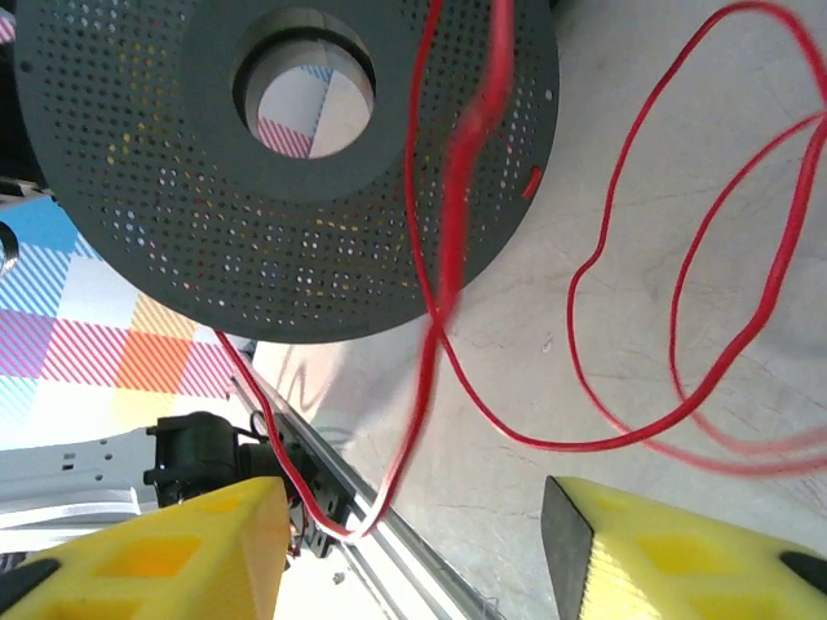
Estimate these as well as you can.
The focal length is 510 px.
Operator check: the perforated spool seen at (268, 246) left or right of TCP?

Left.

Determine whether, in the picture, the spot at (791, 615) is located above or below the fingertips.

Below.

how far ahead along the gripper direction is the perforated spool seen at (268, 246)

About 11.4 cm.

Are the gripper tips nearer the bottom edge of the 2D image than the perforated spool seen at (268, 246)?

Yes.

